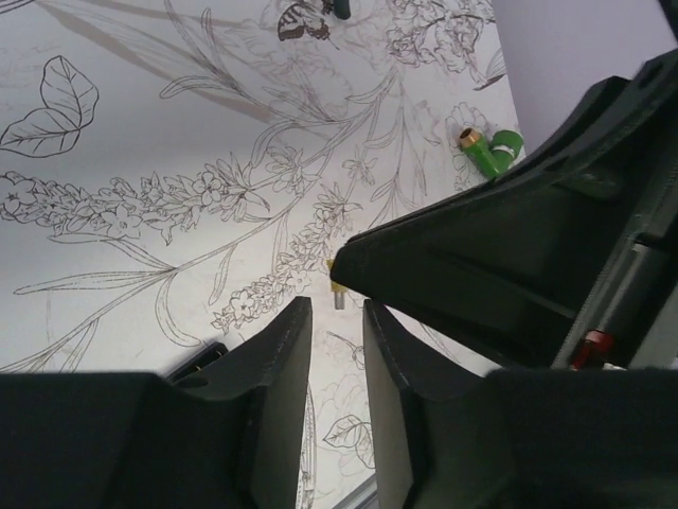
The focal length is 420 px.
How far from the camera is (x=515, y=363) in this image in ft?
0.430

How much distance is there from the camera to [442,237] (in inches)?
5.47

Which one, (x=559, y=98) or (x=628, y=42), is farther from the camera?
(x=559, y=98)

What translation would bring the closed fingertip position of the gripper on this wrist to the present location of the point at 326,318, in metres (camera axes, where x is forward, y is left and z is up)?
(0.190, 0.004, -0.033)

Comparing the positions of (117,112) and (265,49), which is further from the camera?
(265,49)

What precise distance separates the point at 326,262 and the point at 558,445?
31.8 cm

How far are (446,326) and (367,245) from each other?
39 millimetres

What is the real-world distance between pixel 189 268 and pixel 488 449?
0.261 meters

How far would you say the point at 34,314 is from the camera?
21.7 centimetres

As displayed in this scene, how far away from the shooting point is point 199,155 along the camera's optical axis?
0.285m

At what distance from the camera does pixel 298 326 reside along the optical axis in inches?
4.37

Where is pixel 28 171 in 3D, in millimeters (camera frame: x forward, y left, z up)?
(222, 169, 46)

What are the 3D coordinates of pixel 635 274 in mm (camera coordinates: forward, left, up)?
(120, -86, -5)

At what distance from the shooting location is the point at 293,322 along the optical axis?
11.3cm

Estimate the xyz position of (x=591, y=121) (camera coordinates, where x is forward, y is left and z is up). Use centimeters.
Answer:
(14.7, -9.0, 4.8)

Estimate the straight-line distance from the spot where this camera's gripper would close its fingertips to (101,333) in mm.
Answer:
158

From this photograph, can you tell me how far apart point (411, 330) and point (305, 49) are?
0.897 feet

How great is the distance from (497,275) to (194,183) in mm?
216

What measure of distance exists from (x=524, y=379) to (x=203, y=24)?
1.107ft

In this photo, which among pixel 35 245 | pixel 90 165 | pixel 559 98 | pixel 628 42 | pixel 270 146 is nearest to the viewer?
pixel 35 245

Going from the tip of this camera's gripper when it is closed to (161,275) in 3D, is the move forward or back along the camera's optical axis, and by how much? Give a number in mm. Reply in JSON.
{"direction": "forward", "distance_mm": 111}

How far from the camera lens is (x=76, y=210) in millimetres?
235

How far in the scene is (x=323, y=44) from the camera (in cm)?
37.0

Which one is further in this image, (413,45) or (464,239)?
(413,45)

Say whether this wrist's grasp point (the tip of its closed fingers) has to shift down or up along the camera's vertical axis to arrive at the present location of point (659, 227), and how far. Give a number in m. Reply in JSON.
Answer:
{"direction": "up", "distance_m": 0.026}

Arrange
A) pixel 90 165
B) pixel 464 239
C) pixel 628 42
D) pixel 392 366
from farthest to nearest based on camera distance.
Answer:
pixel 628 42 > pixel 90 165 > pixel 464 239 > pixel 392 366

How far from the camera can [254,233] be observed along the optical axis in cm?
30.6
